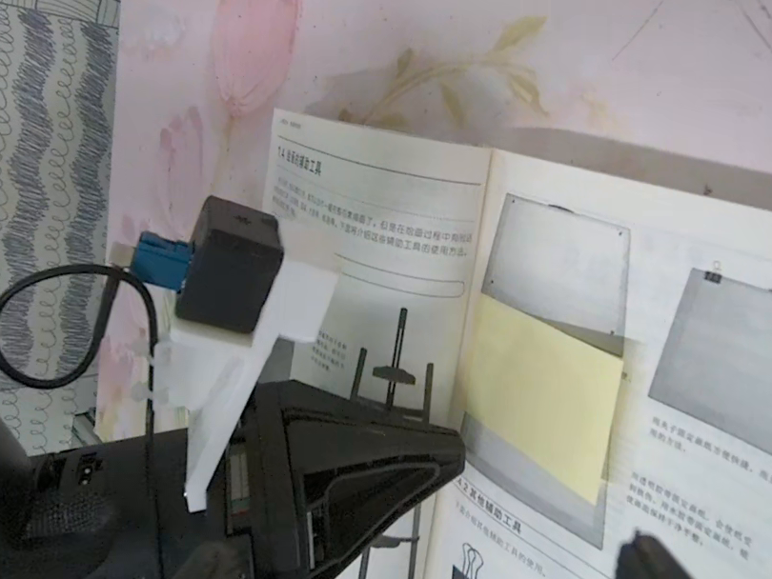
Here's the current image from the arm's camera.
Please tell me the depth of the book as seen from the camera. Use centimetres. Digits only. -> 21.4
Please work out how wide the yellow sticky note near (539, 385) is. Use centimetres. Digits only. -> 6.9
How far into the scene is the yellow sticky note near (539, 385), counting from the camera? Use centimetres. Digits only. -> 26.0
